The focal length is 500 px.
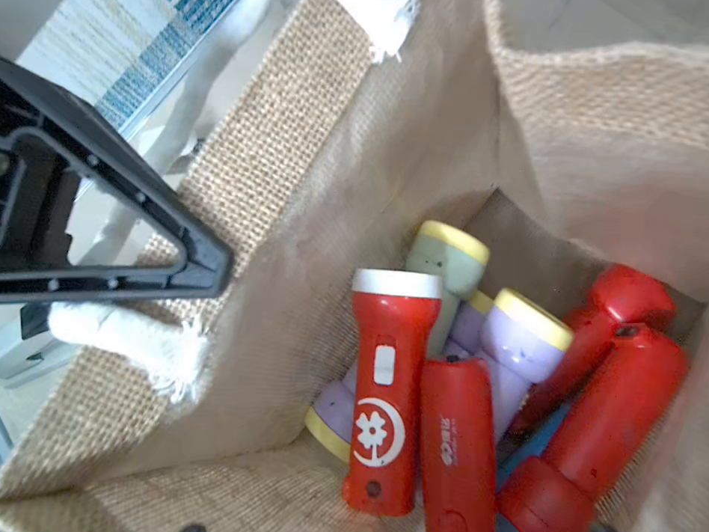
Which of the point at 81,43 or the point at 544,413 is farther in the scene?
the point at 81,43

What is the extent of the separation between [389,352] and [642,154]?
0.146 meters

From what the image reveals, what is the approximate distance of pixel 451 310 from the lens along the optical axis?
0.979 ft

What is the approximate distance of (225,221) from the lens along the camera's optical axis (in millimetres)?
167

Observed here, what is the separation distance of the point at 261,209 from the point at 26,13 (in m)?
0.098

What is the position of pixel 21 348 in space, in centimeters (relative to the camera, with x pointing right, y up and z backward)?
(-26.7, -6.3, -43.3)

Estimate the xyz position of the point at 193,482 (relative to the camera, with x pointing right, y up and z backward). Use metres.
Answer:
(-0.063, -0.080, -0.205)

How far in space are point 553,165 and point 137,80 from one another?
1.689ft

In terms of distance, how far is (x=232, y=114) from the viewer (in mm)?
164

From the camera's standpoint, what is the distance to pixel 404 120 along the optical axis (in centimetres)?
20.9

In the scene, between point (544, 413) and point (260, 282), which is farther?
point (544, 413)

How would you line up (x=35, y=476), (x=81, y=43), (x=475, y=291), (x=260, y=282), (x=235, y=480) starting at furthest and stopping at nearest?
(x=81, y=43) > (x=475, y=291) > (x=235, y=480) > (x=260, y=282) > (x=35, y=476)

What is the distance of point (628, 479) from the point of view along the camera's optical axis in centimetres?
23.8

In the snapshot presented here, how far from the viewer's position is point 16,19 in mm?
176

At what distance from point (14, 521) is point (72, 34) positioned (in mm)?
480

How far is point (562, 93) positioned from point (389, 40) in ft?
0.219

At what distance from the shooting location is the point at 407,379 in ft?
0.824

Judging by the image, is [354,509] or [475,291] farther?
[475,291]

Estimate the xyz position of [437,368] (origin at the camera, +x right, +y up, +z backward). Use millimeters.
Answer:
(42, -47, -243)

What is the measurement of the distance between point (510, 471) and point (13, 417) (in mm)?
432

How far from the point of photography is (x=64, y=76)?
516mm

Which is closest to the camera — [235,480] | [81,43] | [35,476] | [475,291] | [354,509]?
[35,476]

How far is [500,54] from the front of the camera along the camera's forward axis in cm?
13.2
